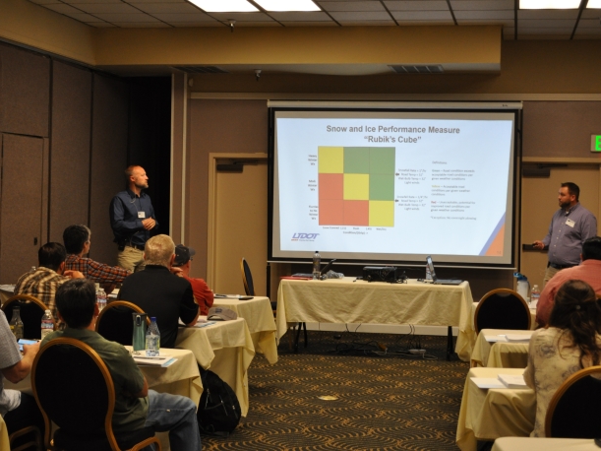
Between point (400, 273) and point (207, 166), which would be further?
point (207, 166)

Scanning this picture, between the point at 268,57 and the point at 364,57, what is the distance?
1067 millimetres

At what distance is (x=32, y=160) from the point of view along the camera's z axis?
7.95 meters

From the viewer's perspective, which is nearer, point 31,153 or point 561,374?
point 561,374

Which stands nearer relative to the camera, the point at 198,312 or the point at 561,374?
the point at 561,374

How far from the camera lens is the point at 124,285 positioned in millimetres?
4659

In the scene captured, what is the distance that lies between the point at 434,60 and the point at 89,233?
441 cm

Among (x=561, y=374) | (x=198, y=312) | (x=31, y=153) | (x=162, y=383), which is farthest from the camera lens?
(x=31, y=153)

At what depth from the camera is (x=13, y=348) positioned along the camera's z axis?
3271mm

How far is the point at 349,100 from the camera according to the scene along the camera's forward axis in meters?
9.12

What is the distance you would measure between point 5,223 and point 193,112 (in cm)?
285

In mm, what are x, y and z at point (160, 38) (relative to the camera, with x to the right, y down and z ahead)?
(-1555, -2076, 8793)

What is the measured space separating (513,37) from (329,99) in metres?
2.19

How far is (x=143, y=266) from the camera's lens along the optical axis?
574cm

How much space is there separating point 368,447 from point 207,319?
1360mm

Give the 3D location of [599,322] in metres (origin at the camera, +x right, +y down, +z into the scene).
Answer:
(1.25, 0.41, 3.27)

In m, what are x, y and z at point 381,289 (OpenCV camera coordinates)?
(0.75, 0.60, 7.27)

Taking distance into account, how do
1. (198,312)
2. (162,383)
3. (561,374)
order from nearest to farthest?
(561,374) → (162,383) → (198,312)

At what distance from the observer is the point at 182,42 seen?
8758 mm

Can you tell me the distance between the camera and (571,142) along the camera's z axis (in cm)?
877

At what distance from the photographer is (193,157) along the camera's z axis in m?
9.59

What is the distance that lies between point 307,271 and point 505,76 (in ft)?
10.5

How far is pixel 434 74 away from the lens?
29.5 feet
